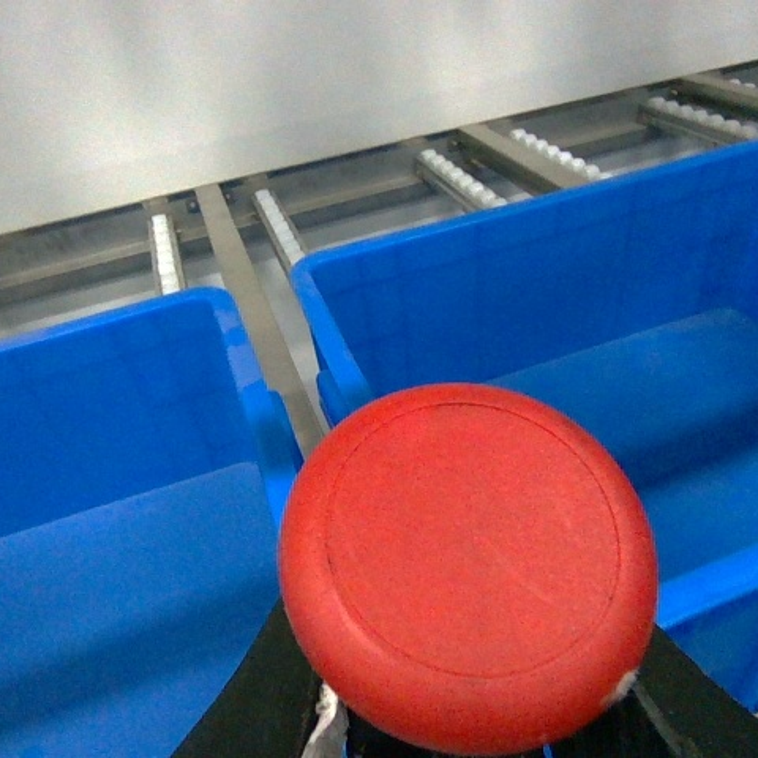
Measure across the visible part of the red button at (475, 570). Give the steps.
Real size ~ 3.8 cm
Endpoints: (280, 570), (657, 570)
Size in pixels = 657 - 280 = 377 px
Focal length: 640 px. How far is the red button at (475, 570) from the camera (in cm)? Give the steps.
Distance from the camera = focal length * real size / size in pixels = 640 * 3.8 / 377 = 6.5 cm
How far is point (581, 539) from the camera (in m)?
0.062
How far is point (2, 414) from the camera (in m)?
0.423
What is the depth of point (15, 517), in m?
0.473
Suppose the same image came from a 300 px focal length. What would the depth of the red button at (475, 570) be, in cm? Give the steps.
Distance from the camera = focal length * real size / size in pixels = 300 * 3.8 / 377 = 3.0 cm
